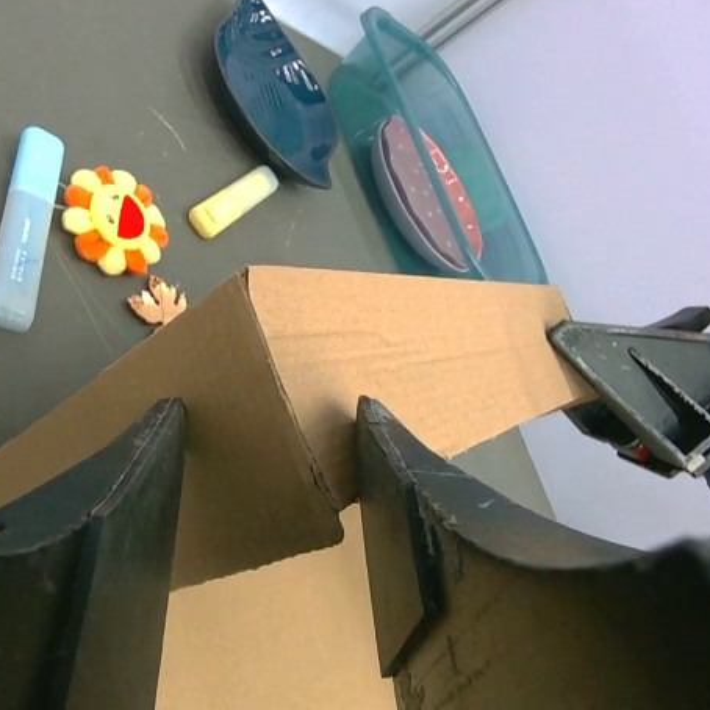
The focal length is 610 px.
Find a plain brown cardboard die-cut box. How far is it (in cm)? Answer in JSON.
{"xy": [272, 358], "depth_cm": 13.5}
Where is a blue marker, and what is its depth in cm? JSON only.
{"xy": [22, 244], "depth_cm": 29.6}
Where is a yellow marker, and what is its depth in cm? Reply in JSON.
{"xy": [222, 208], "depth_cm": 42.8}
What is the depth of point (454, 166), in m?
0.799
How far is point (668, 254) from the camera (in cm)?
67.0
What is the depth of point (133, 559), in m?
0.094
